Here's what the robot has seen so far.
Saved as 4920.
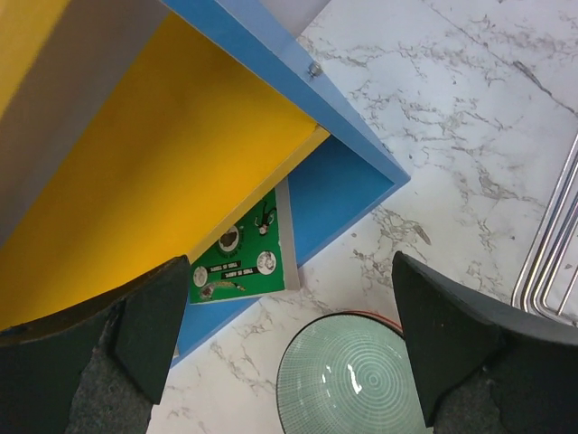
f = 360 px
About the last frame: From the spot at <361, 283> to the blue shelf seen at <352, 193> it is 0.080 m.
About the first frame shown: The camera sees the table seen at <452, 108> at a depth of 0.296 m.
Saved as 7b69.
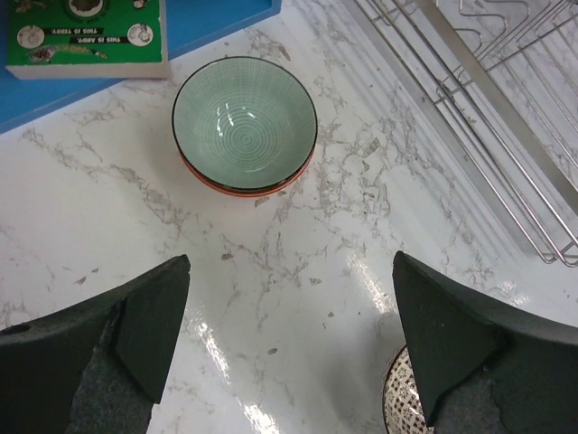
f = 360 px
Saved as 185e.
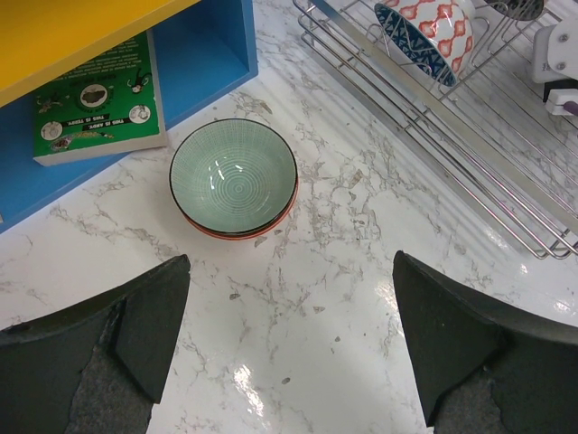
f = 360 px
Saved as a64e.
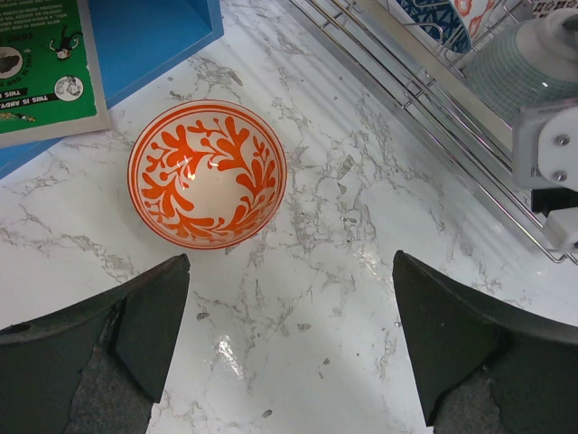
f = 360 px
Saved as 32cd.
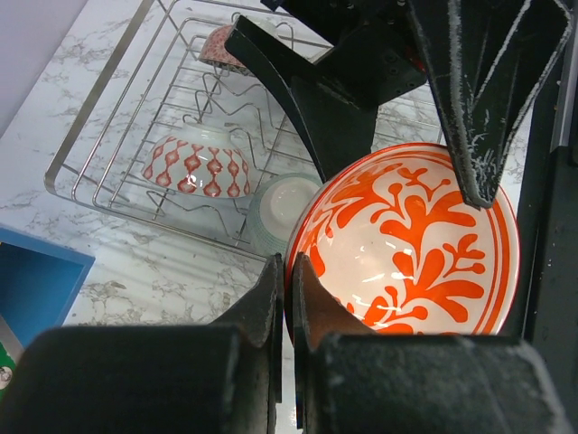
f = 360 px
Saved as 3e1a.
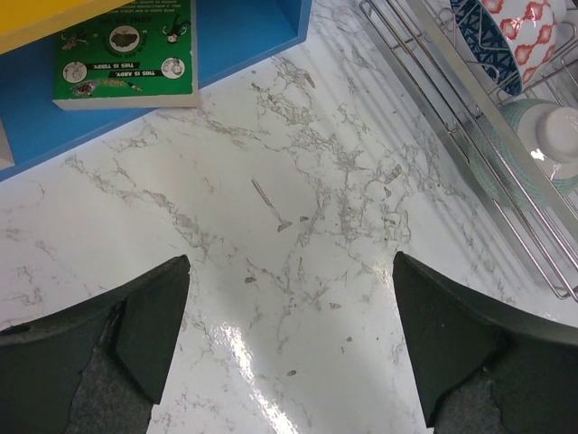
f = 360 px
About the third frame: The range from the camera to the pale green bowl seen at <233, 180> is 0.362 m.
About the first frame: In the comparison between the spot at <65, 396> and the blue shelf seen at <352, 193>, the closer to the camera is the spot at <65, 396>.
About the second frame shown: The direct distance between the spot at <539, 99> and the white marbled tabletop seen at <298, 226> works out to 0.324 m.
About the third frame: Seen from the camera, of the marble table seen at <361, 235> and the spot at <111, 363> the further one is the marble table seen at <361, 235>.
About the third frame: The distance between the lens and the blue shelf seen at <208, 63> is 0.424 m.
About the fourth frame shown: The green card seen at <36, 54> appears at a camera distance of 0.290 m.
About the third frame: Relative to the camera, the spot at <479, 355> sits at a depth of 0.080 m.
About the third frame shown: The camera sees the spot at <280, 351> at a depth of 0.341 m.
